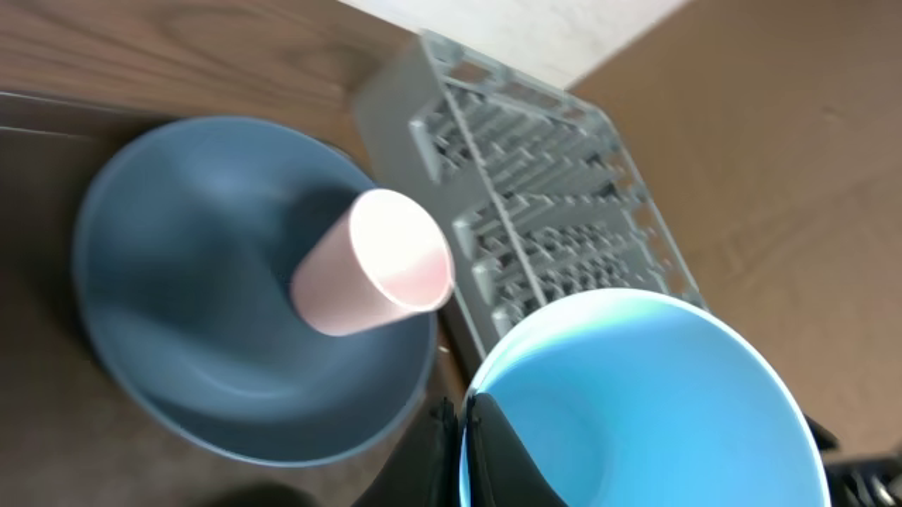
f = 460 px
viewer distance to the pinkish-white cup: 289 mm
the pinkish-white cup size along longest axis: 99 mm
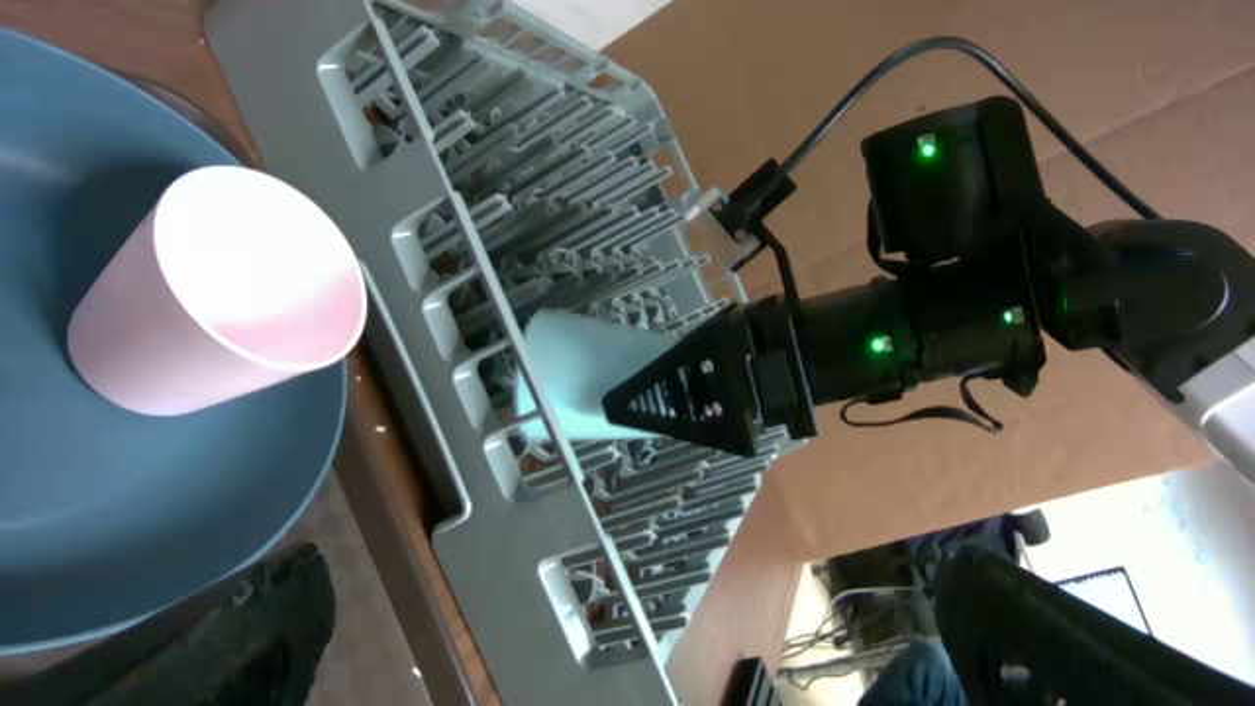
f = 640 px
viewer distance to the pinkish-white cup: 236 mm
